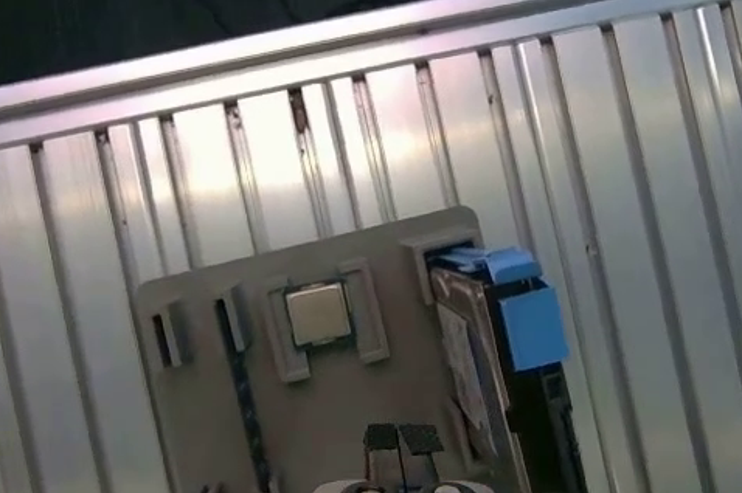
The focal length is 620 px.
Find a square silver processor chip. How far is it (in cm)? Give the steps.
Pixel: (318, 309)
Edges: (312, 285), (324, 341)
Size in the image = sqrt((324 - 312)^2 + (341 - 285)^2) = 57 px
Physical size ≈ 3.3 cm
Depth = focal length * physical size / size in the image = 620 * 3.3 / 57 = 35.9 cm
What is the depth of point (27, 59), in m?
1.200
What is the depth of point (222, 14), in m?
1.213
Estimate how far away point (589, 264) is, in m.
0.381
